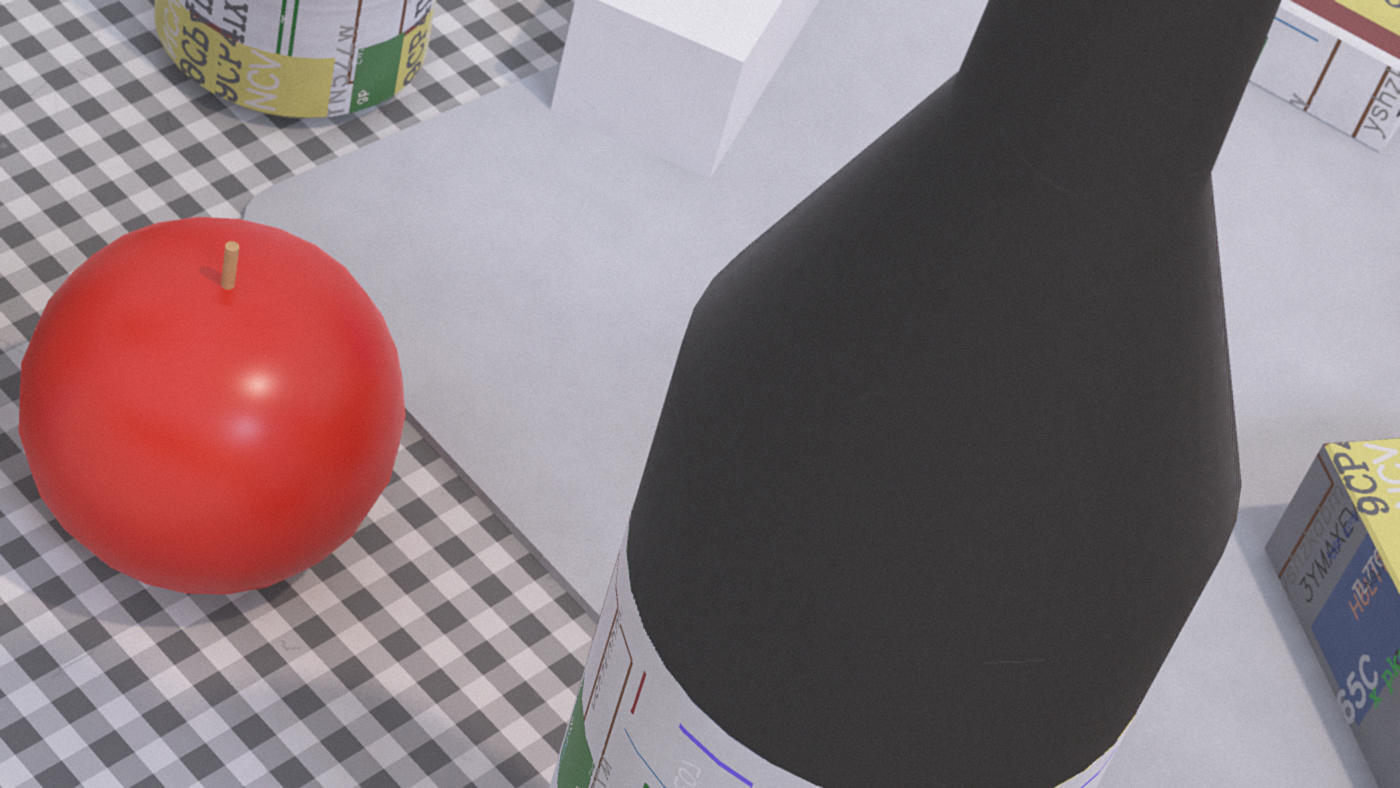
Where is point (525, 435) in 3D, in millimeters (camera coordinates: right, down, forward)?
(-37, 9, 597)

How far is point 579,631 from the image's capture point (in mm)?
569

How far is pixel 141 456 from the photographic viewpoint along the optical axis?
51.0cm

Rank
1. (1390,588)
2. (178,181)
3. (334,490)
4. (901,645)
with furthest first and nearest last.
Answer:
(178,181), (1390,588), (334,490), (901,645)

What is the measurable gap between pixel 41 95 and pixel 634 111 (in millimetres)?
134

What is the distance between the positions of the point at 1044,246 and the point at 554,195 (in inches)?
13.07

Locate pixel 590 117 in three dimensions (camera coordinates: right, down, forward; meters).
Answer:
(-0.026, -0.065, 0.662)

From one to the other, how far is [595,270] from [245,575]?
0.136 meters

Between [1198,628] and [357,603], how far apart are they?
178mm

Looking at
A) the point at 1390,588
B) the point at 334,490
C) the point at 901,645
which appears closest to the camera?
the point at 901,645

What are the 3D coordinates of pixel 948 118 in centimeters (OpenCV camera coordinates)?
(2.9, -3.2, 33.0)

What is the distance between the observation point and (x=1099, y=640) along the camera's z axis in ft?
1.146

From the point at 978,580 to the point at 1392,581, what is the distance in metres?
0.253

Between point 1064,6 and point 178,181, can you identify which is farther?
point 178,181

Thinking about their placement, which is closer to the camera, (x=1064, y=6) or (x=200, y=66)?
(x=1064, y=6)

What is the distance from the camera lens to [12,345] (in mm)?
588

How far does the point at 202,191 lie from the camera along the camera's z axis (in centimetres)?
62.9

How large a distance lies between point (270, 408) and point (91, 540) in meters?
0.046

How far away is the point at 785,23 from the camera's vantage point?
0.672m

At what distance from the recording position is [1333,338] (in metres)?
0.668

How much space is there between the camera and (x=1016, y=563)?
0.340m

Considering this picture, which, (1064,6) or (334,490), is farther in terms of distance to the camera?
(334,490)

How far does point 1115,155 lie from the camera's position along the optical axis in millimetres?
315
